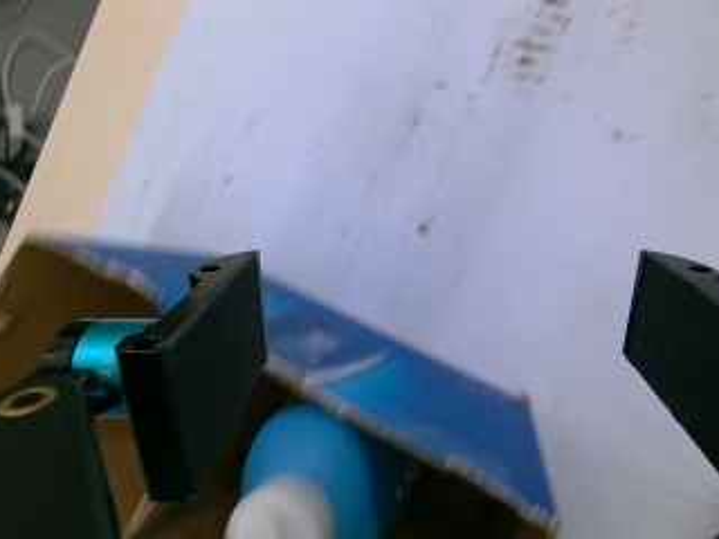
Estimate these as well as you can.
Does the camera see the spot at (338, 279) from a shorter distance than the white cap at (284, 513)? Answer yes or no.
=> no
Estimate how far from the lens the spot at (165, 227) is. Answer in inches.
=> approx. 15.3 in
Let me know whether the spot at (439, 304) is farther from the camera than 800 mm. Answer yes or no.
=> no
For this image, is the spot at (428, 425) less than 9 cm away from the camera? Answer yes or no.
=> no
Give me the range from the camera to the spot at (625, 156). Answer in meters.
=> approx. 0.307 m
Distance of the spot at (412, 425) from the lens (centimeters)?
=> approx. 18.7 cm
